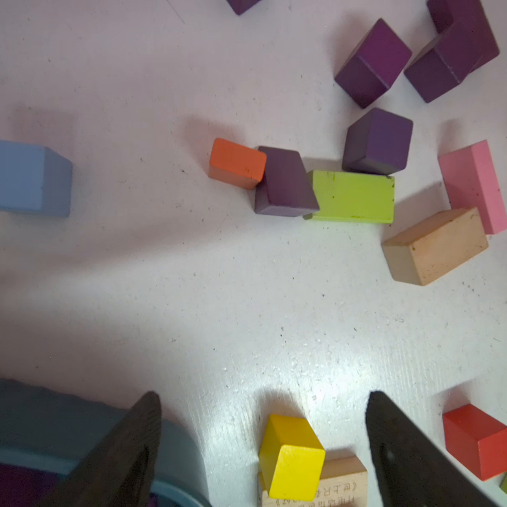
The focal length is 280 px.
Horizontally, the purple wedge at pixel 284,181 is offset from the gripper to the right.
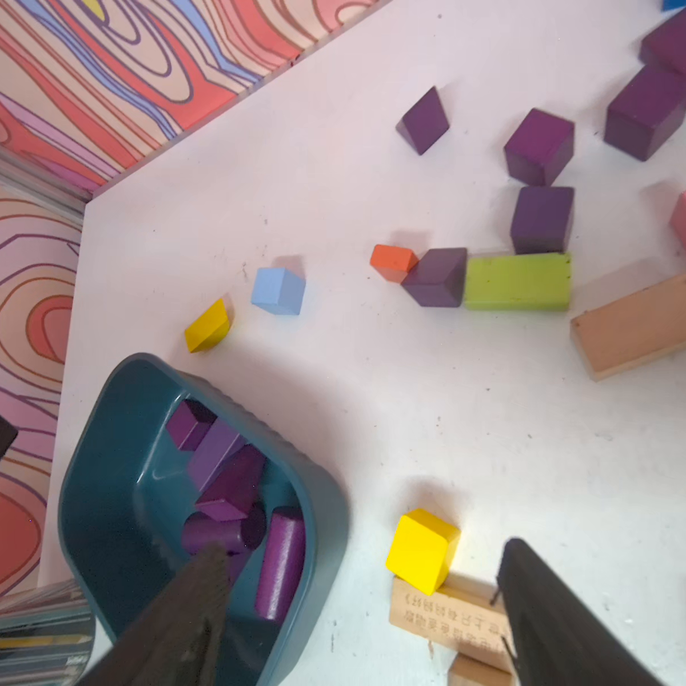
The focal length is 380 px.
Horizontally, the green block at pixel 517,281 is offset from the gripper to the right.
